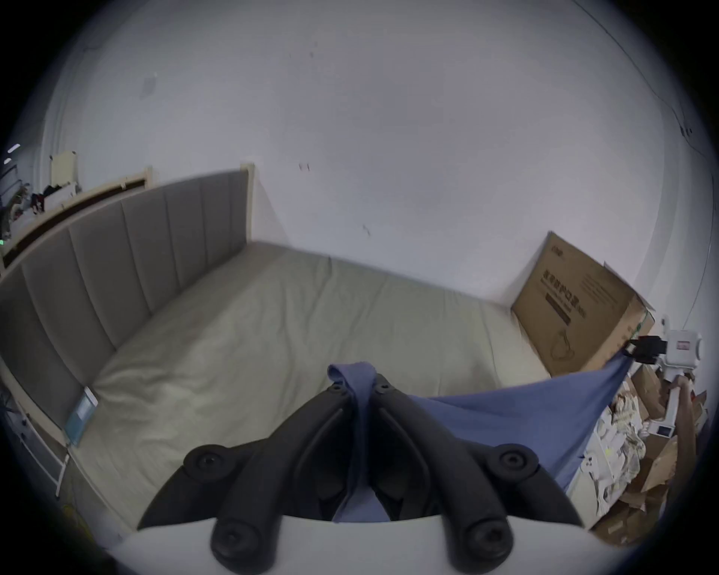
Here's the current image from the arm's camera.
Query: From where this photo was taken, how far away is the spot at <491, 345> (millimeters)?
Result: roughly 702 millimeters
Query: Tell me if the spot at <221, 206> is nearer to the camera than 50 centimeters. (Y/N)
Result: N
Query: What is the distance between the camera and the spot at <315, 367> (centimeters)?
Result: roughly 48.3 centimeters
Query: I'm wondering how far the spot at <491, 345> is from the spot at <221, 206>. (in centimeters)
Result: roughly 117.0 centimeters
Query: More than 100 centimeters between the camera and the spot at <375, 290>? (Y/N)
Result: N
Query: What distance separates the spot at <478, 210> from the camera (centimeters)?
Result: roughly 81.8 centimeters
